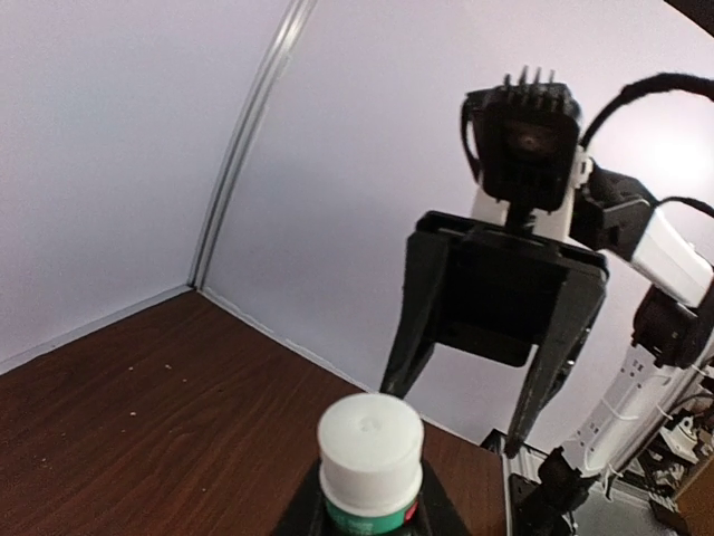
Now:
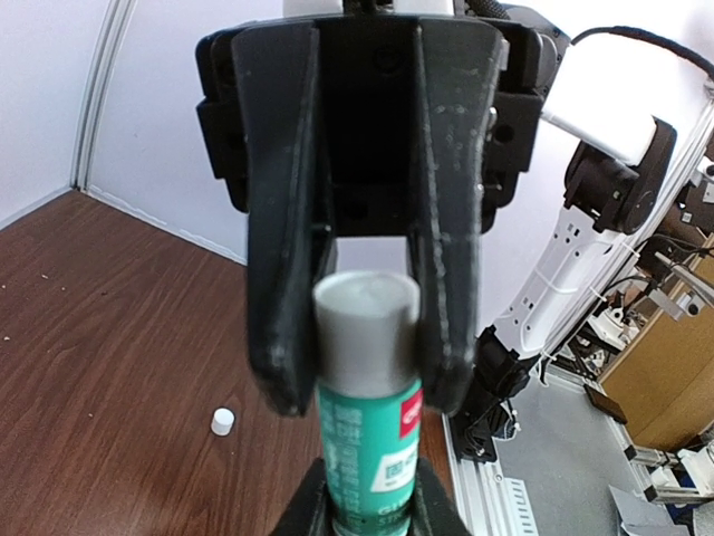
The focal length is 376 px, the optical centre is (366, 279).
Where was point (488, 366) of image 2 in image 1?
[552, 482]
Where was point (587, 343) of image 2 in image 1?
[659, 458]
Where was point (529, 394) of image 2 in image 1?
[592, 509]
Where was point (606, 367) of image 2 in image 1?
[684, 481]
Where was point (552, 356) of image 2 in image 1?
[619, 473]
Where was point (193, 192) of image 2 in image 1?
[302, 309]
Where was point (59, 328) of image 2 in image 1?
[180, 414]
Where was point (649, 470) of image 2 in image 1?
out of view
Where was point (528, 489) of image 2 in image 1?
out of view
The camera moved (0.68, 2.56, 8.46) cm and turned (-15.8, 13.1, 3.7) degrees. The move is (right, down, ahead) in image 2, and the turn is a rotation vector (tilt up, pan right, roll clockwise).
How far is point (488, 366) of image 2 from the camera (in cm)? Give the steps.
In image 1: (552, 482)
Lens distortion: too large to triangulate
Depth by eye ≈ 47.9 cm
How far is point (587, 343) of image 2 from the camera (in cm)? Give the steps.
In image 1: (659, 458)
Lens distortion: too large to triangulate
Depth by eye ≈ 114.9 cm
